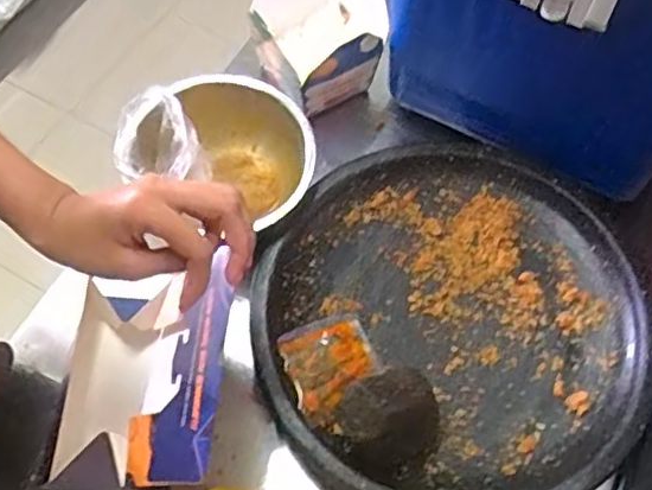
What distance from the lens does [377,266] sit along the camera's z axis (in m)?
0.65

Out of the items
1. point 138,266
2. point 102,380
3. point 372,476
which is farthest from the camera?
point 102,380

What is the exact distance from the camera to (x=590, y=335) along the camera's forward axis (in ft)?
1.99

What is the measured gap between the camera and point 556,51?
0.55 m

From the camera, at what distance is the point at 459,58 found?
0.62 meters

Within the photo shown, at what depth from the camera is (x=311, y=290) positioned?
2.054 feet

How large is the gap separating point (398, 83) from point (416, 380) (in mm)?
299

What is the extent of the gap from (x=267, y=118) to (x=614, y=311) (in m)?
0.37

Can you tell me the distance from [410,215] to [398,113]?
0.13m

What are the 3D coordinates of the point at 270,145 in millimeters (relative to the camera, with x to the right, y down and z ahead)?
(-53, -97, 693)

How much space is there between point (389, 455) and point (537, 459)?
12.1 cm

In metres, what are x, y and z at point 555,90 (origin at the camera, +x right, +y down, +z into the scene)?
(0.191, -0.128, 0.580)

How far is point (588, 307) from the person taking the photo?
2.020 ft

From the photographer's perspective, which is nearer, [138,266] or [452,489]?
[138,266]

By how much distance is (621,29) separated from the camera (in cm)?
49.5

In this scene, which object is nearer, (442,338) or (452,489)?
(452,489)

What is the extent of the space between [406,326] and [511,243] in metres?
0.13

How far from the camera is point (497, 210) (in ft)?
2.19

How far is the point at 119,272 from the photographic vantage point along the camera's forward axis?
0.45 meters

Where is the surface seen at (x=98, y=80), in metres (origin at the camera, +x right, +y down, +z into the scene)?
(-0.683, -0.496, 2.175)

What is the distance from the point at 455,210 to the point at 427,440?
22.1cm

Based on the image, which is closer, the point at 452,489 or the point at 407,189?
the point at 452,489

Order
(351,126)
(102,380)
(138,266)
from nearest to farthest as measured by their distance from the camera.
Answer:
(138,266) < (102,380) < (351,126)
